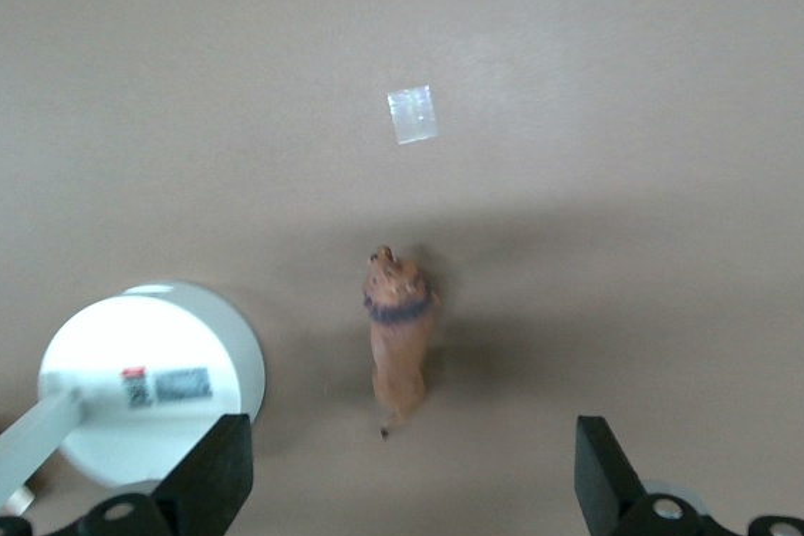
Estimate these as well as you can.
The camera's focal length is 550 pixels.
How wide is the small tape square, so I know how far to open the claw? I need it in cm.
2.5 cm.
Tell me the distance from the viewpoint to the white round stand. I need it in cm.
31.8 cm.
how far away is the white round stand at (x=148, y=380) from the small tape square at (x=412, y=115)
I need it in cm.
21.7 cm.
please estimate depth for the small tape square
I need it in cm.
31.7 cm.
